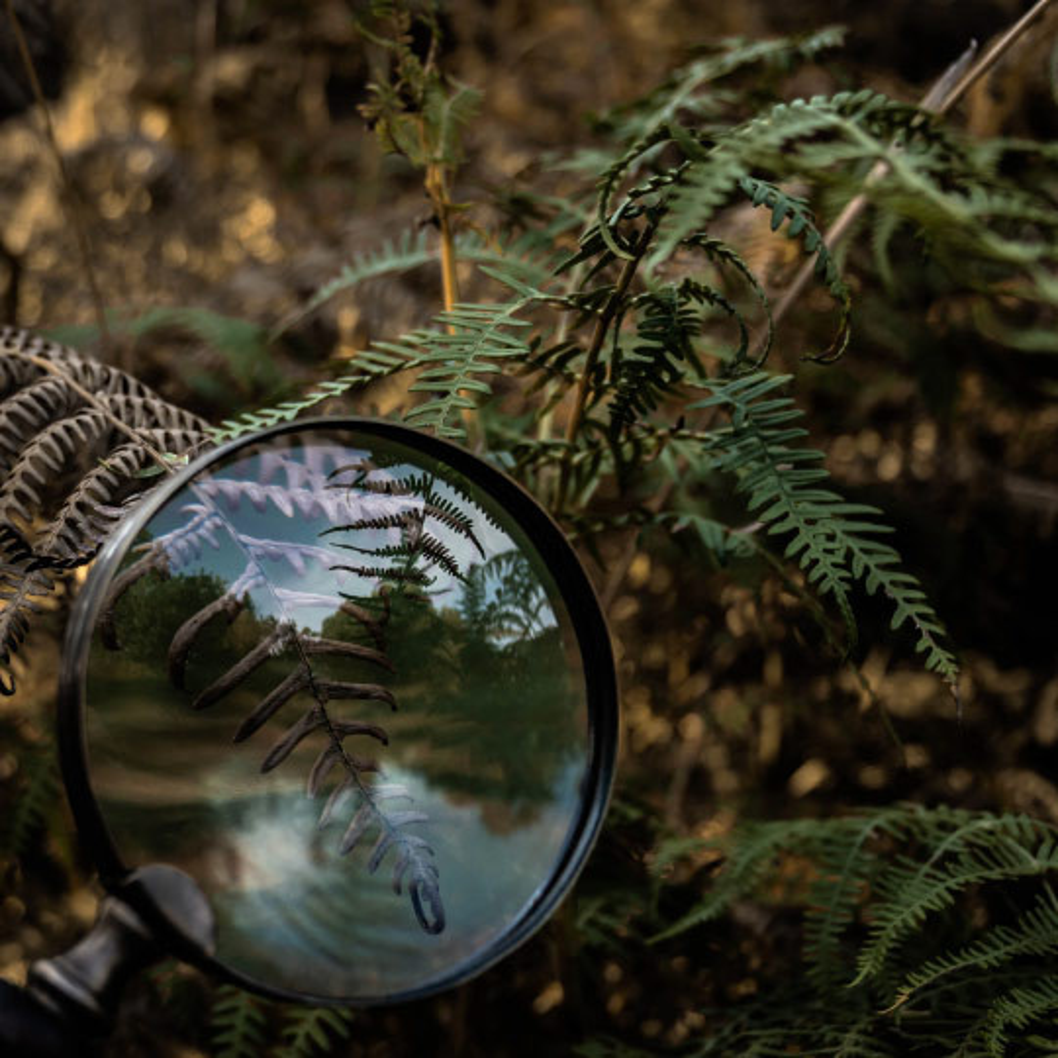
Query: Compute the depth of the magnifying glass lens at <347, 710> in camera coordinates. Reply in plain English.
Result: The depth of the magnifying glass lens at <347, 710> is 23.4 centimetres.
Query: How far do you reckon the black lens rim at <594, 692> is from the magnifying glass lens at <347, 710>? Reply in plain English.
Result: In the real scene, the black lens rim at <594, 692> and the magnifying glass lens at <347, 710> are separated by 4.9 centimetres, point to point.
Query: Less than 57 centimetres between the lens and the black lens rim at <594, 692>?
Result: yes
